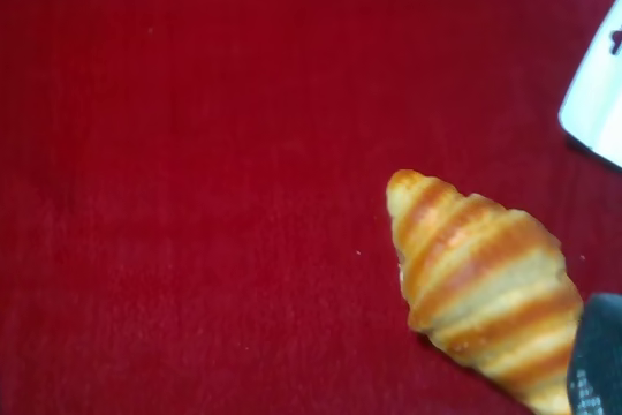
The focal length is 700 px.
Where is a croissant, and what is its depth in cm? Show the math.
Pixel: (484, 288)
Opposite edges: (451, 357), (541, 225)
Size in the image = sqrt((541 - 451)^2 + (357 - 225)^2) = 160 px
Physical size: about 7.8 cm
Depth = focal length * physical size / size in the image = 700 * 7.8 / 160 = 34.1 cm
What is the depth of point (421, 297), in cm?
33.9
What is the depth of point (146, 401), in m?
0.355
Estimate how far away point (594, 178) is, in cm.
39.3
